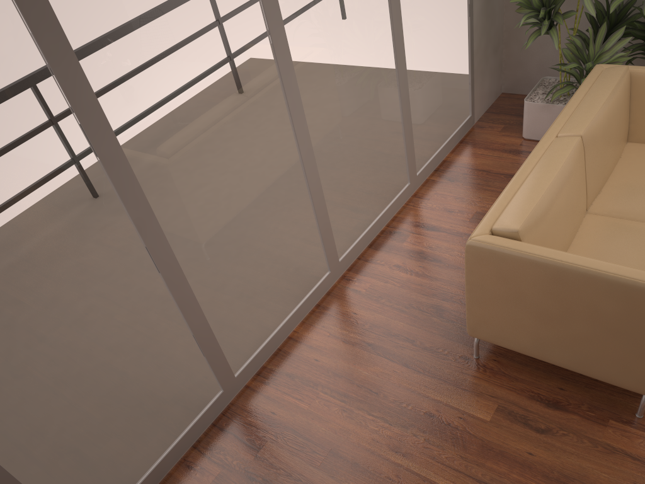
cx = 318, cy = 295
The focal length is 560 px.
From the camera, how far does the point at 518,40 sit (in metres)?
4.56

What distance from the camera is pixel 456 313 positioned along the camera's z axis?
3.19 metres

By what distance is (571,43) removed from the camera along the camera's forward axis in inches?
146

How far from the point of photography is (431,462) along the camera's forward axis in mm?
2569

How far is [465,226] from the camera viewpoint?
372 cm

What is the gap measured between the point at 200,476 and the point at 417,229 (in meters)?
2.12

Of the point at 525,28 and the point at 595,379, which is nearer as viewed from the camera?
the point at 595,379

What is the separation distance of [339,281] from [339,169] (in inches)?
28.7

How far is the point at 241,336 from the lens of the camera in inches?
117

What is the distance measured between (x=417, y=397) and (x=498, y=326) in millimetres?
544

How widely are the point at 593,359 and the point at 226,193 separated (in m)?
1.80

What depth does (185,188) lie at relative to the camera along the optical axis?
2.37 m

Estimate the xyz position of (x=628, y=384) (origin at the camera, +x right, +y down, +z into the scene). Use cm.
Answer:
(135, 38, 241)

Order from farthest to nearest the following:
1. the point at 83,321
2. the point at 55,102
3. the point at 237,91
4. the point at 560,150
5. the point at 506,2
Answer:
the point at 506,2 > the point at 560,150 > the point at 237,91 > the point at 83,321 > the point at 55,102

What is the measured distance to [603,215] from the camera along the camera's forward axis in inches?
116

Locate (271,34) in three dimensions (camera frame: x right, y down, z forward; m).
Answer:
(-0.21, -1.18, 2.51)

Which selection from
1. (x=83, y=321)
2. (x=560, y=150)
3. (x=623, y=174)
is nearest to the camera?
(x=83, y=321)

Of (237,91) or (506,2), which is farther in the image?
(506,2)

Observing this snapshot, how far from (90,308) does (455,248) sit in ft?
7.54

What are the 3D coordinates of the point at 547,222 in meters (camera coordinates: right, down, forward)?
(1.02, -0.33, 2.49)

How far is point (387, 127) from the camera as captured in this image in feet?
11.6

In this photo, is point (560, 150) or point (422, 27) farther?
point (422, 27)

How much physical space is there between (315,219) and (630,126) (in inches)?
77.7
